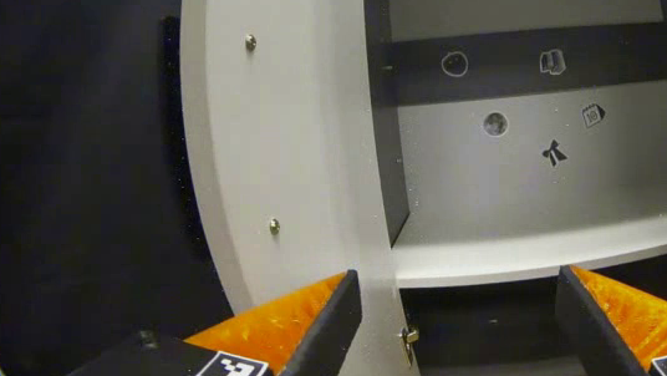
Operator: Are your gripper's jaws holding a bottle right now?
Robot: No, there is nothing held between the jaws.
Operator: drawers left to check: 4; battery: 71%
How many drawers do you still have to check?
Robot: 4 drawers
Operator: what is distance of the grey cabinet near <520, 20> to the camera
Answer in mm. No need to be exact.
Robot: Around 533 mm.
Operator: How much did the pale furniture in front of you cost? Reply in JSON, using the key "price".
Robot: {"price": "can't tell from the photo"}
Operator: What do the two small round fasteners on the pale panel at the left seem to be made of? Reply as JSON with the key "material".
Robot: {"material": "metal"}
